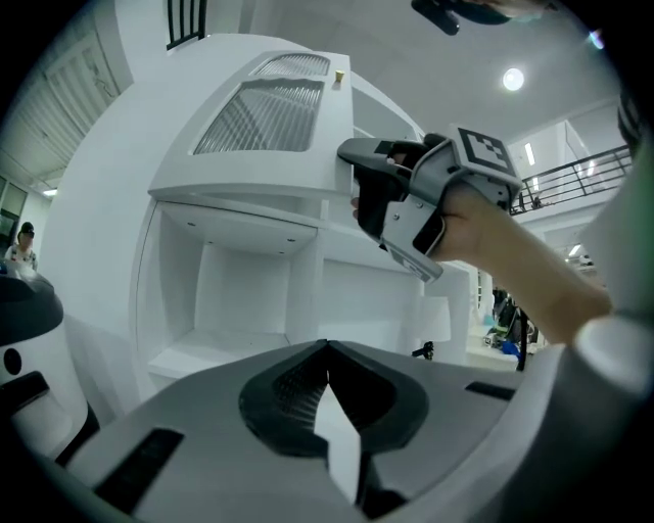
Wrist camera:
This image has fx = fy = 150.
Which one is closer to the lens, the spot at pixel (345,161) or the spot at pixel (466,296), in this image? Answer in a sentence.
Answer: When the spot at pixel (345,161) and the spot at pixel (466,296) are compared by distance to the camera, the closer is the spot at pixel (345,161).
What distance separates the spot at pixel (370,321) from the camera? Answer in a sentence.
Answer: The distance from the camera to the spot at pixel (370,321) is 581 mm.
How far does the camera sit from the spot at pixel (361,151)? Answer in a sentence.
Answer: Looking through the camera, the spot at pixel (361,151) is about 141 mm away.
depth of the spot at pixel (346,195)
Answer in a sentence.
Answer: The spot at pixel (346,195) sits 162 mm from the camera.
